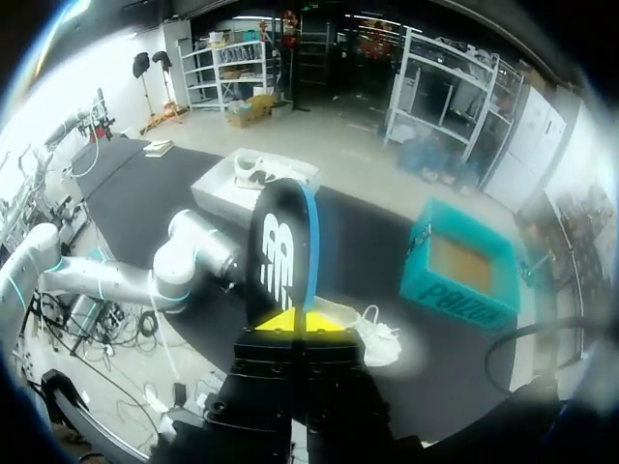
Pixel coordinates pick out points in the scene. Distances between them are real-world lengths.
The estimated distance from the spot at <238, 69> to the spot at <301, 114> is 1.509 meters.
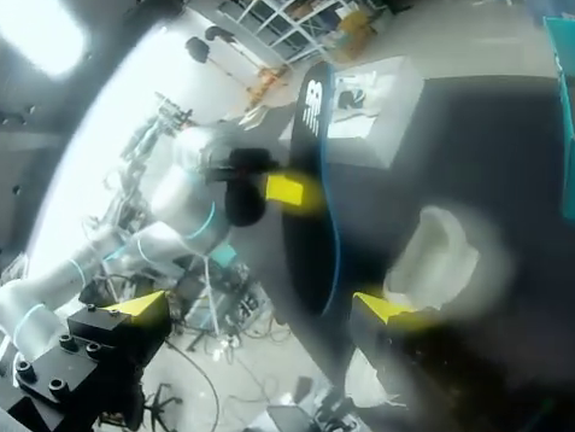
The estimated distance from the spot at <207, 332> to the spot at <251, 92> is 4.350 meters.
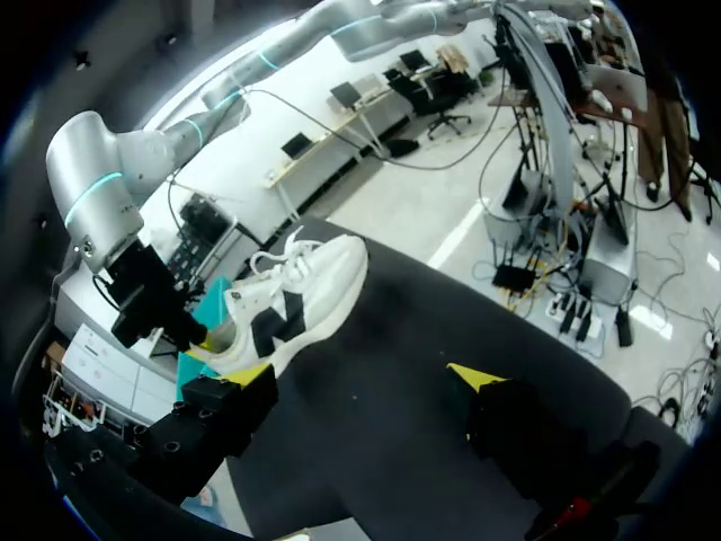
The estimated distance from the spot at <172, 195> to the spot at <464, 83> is 4.641 meters.
